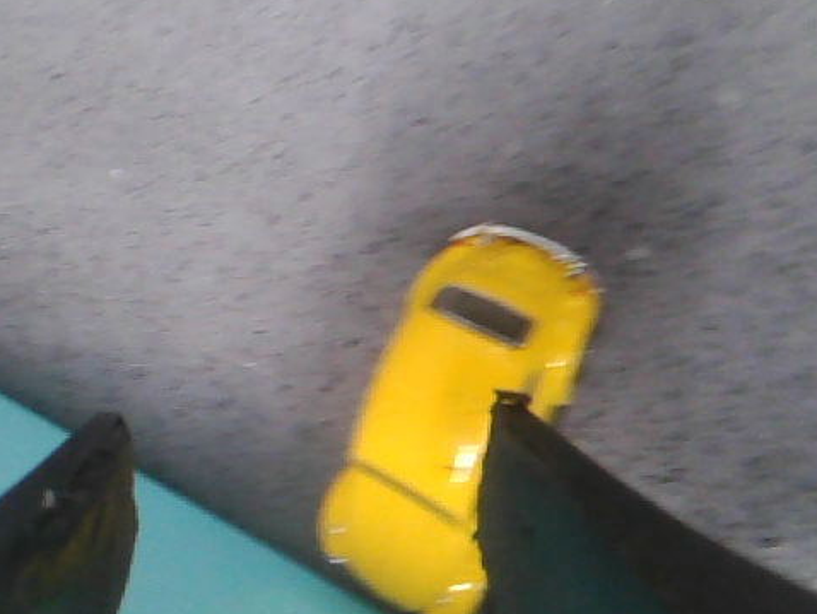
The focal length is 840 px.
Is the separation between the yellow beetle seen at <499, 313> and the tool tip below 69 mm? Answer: No
